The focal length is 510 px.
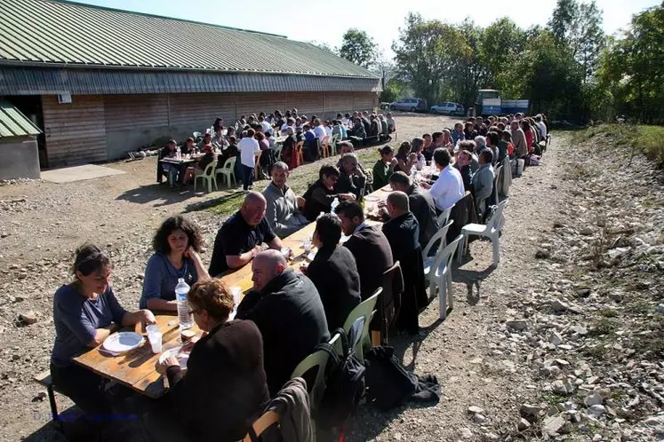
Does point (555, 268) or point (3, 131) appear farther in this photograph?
point (3, 131)

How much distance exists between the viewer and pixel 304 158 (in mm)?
17531

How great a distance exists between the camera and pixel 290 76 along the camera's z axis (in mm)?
24438

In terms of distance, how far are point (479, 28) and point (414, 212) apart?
57.2 meters

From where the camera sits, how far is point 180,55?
64.6 feet

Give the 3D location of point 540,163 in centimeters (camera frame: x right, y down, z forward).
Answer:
(689, -190, 1686)

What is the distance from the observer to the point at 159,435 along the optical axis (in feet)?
10.4

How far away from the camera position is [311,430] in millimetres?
2857

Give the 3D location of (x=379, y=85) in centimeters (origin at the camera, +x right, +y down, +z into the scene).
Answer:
(321, -923, 3466)

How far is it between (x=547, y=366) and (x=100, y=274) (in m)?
3.94

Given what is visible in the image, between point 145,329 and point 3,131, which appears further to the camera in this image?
point 3,131

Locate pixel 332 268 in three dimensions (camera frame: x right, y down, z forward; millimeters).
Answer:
(7, 374, 4004)

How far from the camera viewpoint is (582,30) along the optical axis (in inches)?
2131

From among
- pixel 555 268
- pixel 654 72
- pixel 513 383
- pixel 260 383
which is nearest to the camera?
pixel 260 383

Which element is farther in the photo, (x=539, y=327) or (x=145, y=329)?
(x=539, y=327)

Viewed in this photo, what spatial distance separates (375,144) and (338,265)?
19459 millimetres

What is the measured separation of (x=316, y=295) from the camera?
137 inches

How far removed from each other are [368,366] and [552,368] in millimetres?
1803

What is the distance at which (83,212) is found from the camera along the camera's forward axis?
10297mm

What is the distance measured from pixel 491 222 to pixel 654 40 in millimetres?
31571

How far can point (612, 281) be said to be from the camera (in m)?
6.52

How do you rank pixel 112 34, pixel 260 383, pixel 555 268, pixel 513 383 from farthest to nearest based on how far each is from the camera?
pixel 112 34
pixel 555 268
pixel 513 383
pixel 260 383

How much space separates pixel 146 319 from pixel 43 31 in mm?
15998
